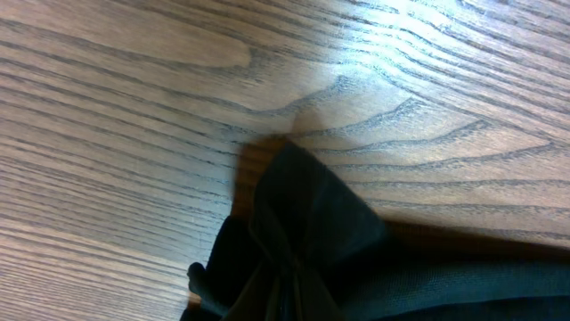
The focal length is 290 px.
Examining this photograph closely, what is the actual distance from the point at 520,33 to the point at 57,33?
175 mm

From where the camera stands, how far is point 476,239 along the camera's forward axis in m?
0.15

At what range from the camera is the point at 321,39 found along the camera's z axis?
109 millimetres

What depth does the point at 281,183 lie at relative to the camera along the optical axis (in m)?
0.13

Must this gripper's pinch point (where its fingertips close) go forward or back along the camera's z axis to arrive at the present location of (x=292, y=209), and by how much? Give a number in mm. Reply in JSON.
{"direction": "forward", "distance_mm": 39}

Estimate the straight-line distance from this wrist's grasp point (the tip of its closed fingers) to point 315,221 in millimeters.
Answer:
44

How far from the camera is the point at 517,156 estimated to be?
12.5 centimetres

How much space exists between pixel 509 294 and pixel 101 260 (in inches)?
8.93

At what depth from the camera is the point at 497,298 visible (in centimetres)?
15.5

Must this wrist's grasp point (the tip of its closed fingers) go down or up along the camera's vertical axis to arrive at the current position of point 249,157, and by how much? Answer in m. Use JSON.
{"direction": "up", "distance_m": 0.035}

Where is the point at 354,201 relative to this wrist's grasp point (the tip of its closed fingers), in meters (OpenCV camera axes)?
(0.033, -0.015, 0.041)

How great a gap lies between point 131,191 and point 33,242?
0.243 feet

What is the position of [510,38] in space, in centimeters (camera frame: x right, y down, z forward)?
(8.3, -4.5, 10.5)

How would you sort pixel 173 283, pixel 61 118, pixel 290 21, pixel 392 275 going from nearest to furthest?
pixel 290 21 < pixel 61 118 < pixel 392 275 < pixel 173 283

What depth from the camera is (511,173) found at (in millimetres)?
129

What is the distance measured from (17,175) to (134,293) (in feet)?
0.30

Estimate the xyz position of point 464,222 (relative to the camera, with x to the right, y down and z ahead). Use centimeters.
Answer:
(8.8, 3.0, 14.1)

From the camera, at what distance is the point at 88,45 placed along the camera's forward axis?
113 millimetres

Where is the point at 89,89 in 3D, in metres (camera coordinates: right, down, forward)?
(-0.083, -0.030, 0.121)

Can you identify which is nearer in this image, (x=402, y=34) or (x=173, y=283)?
(x=402, y=34)

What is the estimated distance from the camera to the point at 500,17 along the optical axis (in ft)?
0.34

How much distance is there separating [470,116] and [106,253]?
0.643ft

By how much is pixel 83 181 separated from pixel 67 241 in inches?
1.75

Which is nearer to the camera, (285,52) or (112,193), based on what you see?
(285,52)

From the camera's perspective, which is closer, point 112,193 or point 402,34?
point 402,34

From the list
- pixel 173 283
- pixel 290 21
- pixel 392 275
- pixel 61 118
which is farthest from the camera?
pixel 173 283

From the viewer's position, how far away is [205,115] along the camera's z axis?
124mm
